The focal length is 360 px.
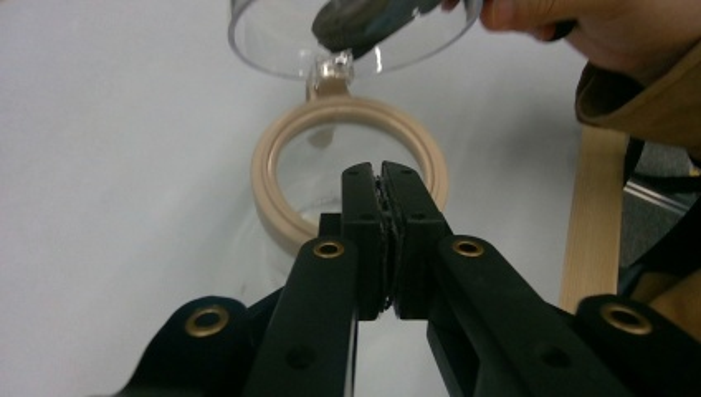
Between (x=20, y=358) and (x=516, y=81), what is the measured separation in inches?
15.64

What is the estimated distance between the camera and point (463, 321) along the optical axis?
2.54 inches

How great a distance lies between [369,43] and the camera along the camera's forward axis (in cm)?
15.6

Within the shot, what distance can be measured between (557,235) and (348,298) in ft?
0.766

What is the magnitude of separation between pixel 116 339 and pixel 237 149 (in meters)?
0.136

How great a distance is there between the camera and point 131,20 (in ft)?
1.040

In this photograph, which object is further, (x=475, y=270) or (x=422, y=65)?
(x=422, y=65)

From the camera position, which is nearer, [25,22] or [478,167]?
[478,167]

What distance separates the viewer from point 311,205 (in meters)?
0.237

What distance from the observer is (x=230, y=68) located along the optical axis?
298 millimetres

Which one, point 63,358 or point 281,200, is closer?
point 281,200

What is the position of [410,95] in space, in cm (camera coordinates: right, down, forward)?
(5.1, -8.8, 30.4)

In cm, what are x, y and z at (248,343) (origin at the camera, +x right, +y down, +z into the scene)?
(-1.7, 2.4, 6.0)

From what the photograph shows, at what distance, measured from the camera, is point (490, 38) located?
1.184 feet

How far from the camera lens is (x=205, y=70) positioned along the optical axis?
0.294 m

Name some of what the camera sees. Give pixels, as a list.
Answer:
- tan ring (285, 169)

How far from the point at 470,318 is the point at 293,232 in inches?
3.01

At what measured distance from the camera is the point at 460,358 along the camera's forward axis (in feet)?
0.235
